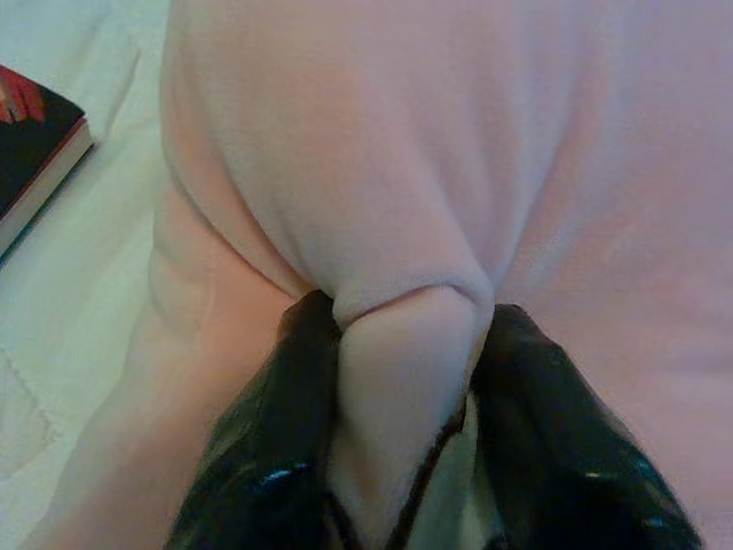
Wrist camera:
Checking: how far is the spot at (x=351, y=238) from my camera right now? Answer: 2.9in
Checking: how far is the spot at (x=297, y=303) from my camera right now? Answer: 3.4in
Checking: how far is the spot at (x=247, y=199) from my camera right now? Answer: 3.4in
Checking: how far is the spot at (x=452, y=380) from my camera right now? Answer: 2.8in
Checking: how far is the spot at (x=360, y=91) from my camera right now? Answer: 2.9in
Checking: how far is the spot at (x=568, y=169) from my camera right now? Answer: 3.6in
